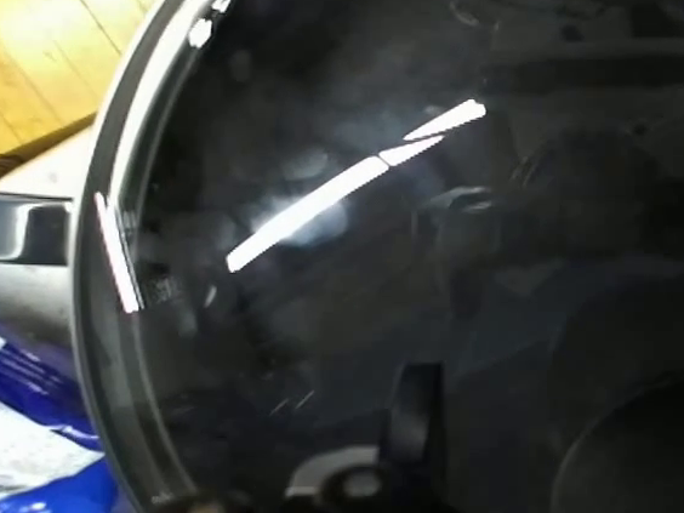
The range from the camera to the surface at (x=126, y=153) is 0.21m.
Of the surface at (x=166, y=408) and the surface at (x=398, y=454), the camera is closer to the surface at (x=398, y=454).
From where the picture was taken, the surface at (x=57, y=67) is about 1.18m away.
As the crow flies, the surface at (x=44, y=467) to the surface at (x=57, y=67) is 1.00m.
Between the surface at (x=44, y=467) and the surface at (x=134, y=192), the object deeper in the scene is the surface at (x=44, y=467).
The z-distance from the camera to the surface at (x=193, y=126) is 0.23m.
